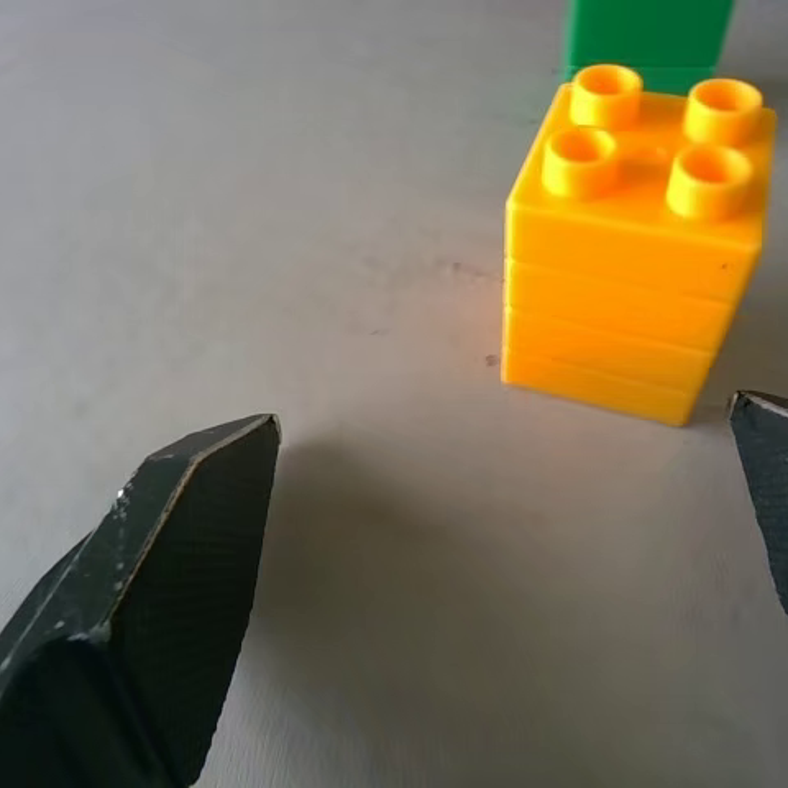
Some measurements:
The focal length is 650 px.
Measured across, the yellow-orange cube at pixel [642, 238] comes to 3.2 centimeters.
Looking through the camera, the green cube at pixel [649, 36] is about 13.8 centimeters away.
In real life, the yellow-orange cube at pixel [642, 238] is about 4.8 centimeters long.
